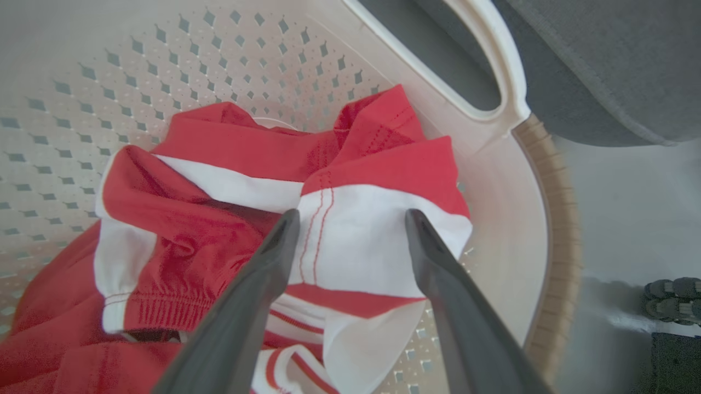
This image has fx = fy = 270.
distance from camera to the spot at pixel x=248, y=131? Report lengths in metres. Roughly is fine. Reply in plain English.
The image puts the spot at pixel x=248, y=131 at a depth of 0.18 m.
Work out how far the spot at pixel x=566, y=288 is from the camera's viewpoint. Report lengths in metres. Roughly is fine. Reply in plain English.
The spot at pixel x=566, y=288 has a depth from the camera of 0.09 m.
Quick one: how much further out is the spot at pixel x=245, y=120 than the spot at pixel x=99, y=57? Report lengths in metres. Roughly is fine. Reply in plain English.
Compared with the spot at pixel x=99, y=57, the spot at pixel x=245, y=120 is farther from the lens by 0.08 m.
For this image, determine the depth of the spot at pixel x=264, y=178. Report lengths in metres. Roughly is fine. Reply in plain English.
The distance between the lens and the spot at pixel x=264, y=178 is 0.17 m.
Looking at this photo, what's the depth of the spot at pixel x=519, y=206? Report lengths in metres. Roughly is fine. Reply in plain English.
The spot at pixel x=519, y=206 sits 0.13 m from the camera.
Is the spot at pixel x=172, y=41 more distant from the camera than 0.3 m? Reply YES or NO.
NO
